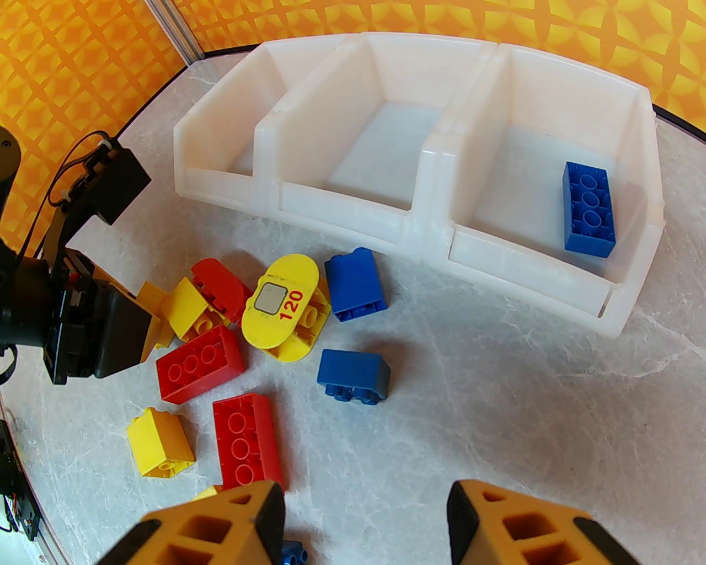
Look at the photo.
Q: Suppose an object were set at the exact midpoint of the yellow lego at x=162, y=454 and the blue brick at x=589, y=228. Would it show up left of the yellow lego at x=162, y=454 in the image?
A: No
Q: If the yellow lego at x=162, y=454 tows the blue brick at x=589, y=228 behind it, which way is the pair heading in the image, right or left?
A: Left
Q: Turned upside down by a half turn, would the image show the red lego at x=207, y=362 in its right half?
A: Yes
Q: If I widen the canvas only on the side opposite where the red lego at x=207, y=362 lies relative to the gripper, do I extend the right or left edge?
A: Right
